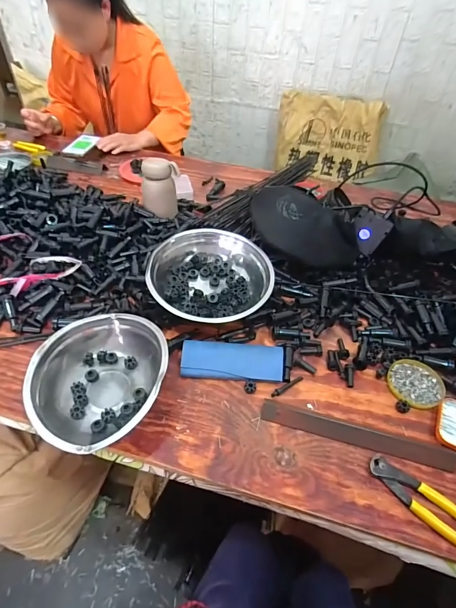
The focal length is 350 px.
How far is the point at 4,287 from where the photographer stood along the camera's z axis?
0.65 meters

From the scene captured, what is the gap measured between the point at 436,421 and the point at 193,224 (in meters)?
0.62

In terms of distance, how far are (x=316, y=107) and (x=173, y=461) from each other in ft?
5.17

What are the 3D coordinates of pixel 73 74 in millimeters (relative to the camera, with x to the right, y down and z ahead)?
(-560, -832, 1266)

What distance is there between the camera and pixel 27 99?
195.1 cm

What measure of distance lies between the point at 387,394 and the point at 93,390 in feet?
1.51

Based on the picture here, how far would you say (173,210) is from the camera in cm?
85.5

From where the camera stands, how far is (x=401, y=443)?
48.4 cm

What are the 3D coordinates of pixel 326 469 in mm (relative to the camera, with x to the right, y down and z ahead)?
(132, 222, 468)

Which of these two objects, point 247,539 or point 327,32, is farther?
point 327,32

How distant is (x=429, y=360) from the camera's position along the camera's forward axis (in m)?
0.58

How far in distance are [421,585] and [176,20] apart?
7.564 feet

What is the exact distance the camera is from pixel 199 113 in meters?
1.86

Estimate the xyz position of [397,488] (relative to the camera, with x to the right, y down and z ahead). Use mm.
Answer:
(219, 239, 451)

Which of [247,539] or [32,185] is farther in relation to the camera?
[32,185]

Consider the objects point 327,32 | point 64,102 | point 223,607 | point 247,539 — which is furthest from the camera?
point 327,32

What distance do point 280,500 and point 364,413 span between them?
186 mm

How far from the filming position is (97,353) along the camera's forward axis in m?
0.56

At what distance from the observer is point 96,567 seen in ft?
3.23

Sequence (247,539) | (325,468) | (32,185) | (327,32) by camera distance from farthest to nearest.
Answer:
(327,32) → (32,185) → (247,539) → (325,468)

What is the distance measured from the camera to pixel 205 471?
457 mm

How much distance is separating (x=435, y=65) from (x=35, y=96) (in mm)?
1985

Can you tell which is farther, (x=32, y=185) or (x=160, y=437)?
(x=32, y=185)
